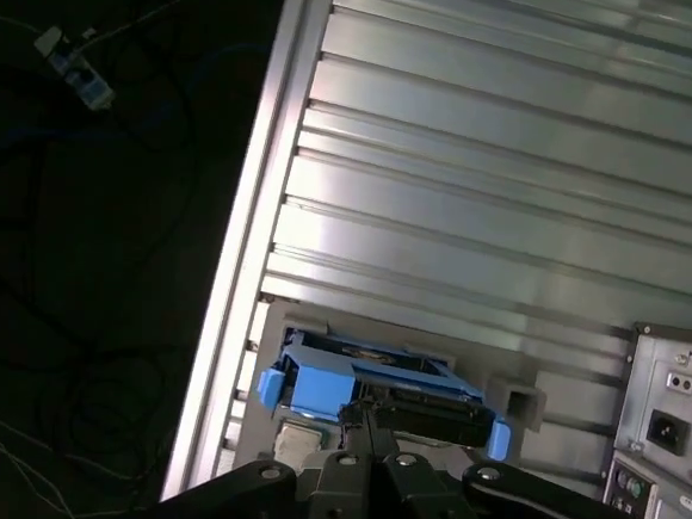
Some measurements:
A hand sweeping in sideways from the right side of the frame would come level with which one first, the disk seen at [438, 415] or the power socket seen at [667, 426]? the power socket
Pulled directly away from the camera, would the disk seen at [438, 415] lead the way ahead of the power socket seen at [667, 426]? no
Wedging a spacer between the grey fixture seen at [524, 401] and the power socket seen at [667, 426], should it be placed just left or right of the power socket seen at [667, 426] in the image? left
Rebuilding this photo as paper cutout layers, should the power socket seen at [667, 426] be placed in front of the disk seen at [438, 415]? no
